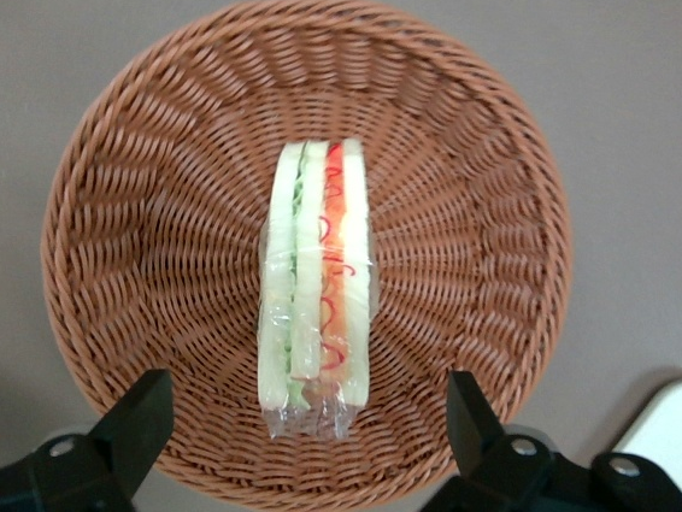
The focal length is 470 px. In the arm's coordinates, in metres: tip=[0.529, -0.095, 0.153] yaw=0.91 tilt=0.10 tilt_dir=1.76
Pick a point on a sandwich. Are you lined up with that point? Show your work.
Sandwich: at (318, 283)
Where the gripper would land: (313, 340)
Gap right in the image ≈ 0.003 m
Gap up in the image ≈ 0.021 m
Image right, in the arm's axes = (cos(yaw), sin(yaw)) = (cos(0.91), sin(0.91)) = (0.614, 0.790)
Image up, in the arm's axes = (-sin(yaw), cos(yaw)) = (-0.790, 0.614)
Move = gap right * image right + gap up * image up = 0.003 * (0.614, 0.790) + 0.021 * (-0.790, 0.614) = (-0.015, 0.015) m
New position = tip + move = (0.529, -0.095) + (-0.015, 0.015) = (0.514, -0.080) m
Length of the move = sqrt((-0.015)^2 + 0.015^2) = 0.021 m
Lined up (within 0.02 m)? 0.021 >= 0.02, so no
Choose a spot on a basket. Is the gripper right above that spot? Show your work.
Basket: at (152, 235)
Where the gripper would land: (313, 340)
Gap right in the image ≈ -0.102 m
Gap up in the image ≈ 0.036 m
Image right, in the arm's axes = (cos(yaw), sin(yaw)) = (cos(0.91), sin(0.91)) = (0.614, 0.790)
Image up, in the arm's axes = (-sin(yaw), cos(yaw)) = (-0.790, 0.614)
Move = gap right * image right + gap up * image up = -0.102 * (0.614, 0.790) + 0.036 * (-0.790, 0.614) = (-0.091, -0.058) m
New position = tip + move = (0.529, -0.095) + (-0.091, -0.058) = (0.438, -0.153) m
Length of the move = sqrt((-0.091)^2 + (-0.058)^2) = 0.108 m
Lined up (within 0.02 m)? 0.108 >= 0.02, so no
